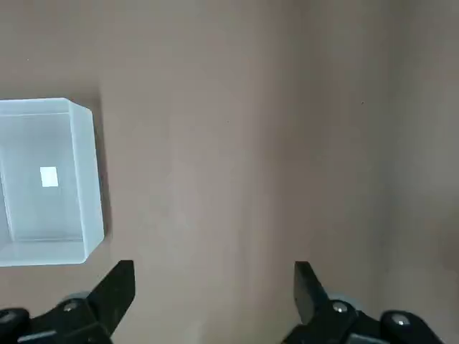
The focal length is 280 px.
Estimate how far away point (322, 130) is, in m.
0.61
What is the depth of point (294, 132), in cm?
61.5
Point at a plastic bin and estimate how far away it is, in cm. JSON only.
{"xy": [51, 223], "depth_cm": 64.2}
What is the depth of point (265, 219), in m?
0.64
